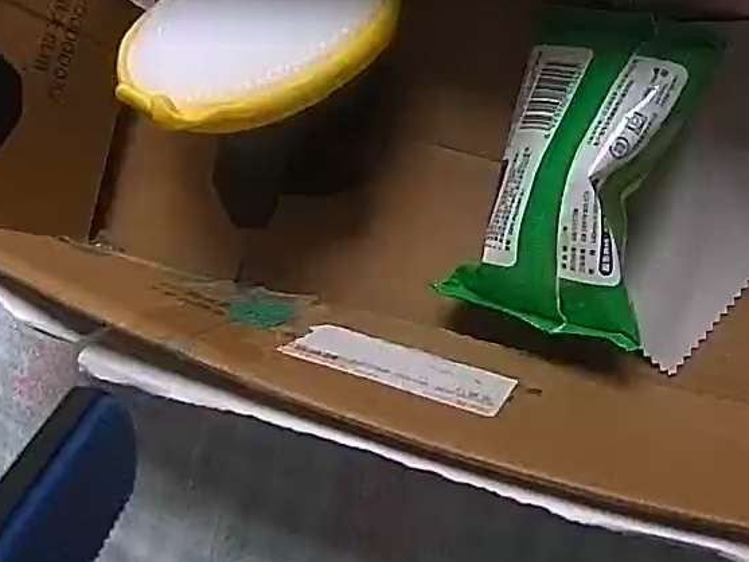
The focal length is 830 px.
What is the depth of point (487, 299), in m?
0.272
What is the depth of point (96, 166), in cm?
32.1
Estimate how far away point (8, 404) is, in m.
0.333
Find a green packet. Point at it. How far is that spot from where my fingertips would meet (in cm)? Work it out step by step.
Where the fingertips would meet: pixel (484, 389), depth: about 12.9 cm
Green packet: pixel (615, 86), depth: about 26.0 cm
Forward = object depth - fingertip depth = 26.0 - 12.9 = 13.1 cm
Right of the fingertips: about 4.3 cm
Down from the fingertips: about -6.1 cm
Total distance = sqrt(forward^2 + right^2 + down^2) = sqrt(13.1^2 + 4.3^2 + (-6.1)^2) = 15.1 cm
